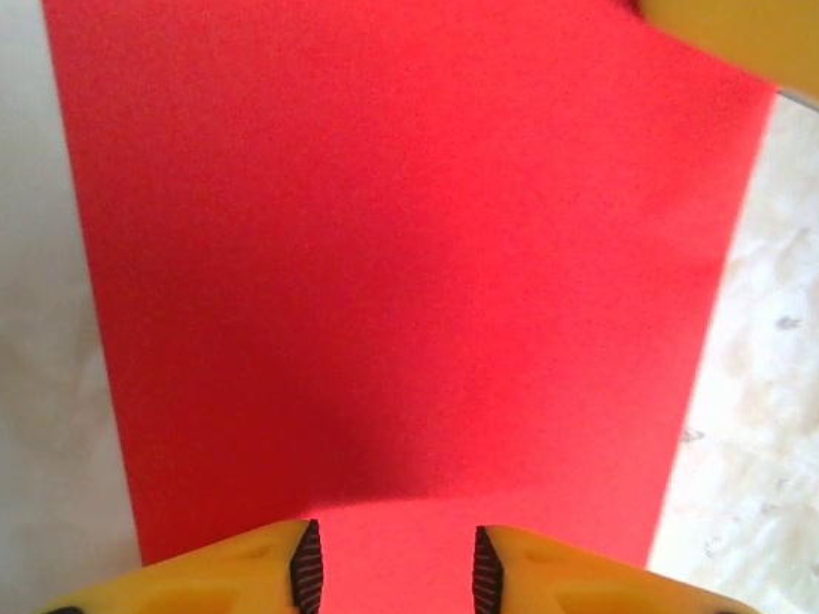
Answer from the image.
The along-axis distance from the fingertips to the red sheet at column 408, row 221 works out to 1.1in.
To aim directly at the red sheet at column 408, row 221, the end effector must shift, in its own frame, up.
